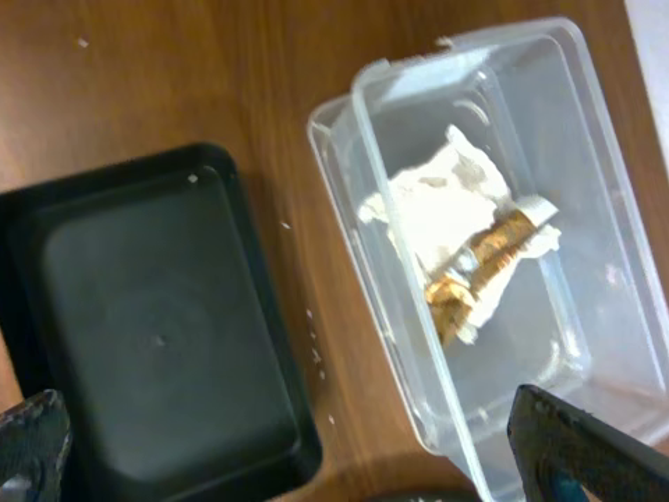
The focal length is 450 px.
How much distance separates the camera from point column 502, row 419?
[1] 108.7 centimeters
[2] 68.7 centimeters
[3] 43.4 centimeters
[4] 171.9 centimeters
[3]
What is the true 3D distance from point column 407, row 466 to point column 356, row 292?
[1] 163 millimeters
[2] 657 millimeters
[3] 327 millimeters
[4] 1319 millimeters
[1]
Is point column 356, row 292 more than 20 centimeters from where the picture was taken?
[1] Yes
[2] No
[1]
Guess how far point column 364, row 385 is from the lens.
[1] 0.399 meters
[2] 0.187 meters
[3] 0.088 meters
[1]
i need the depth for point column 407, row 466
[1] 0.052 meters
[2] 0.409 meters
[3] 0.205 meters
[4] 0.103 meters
[2]
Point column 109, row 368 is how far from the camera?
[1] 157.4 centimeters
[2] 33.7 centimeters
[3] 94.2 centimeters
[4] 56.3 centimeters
[2]
